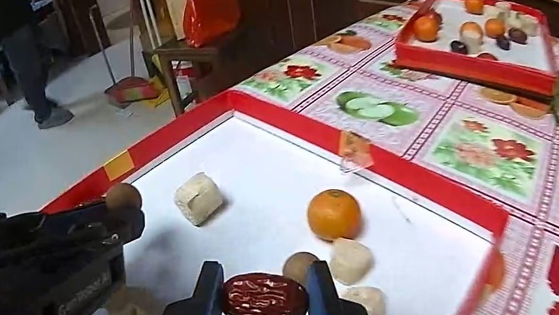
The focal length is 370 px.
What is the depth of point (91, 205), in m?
0.195
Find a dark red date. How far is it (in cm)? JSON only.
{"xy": [261, 299], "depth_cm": 10.9}
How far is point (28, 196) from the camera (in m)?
1.621
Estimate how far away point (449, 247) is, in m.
0.207
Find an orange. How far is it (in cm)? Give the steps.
Location: (333, 214)
Edges: (307, 218), (361, 211)
Size in the image = √((361 - 307)² + (218 - 211)²) = 54 px
Real size ≈ 3.2 cm
Depth = focal length × real size / size in the image = 370 × 3.2 / 54 = 21.9 cm
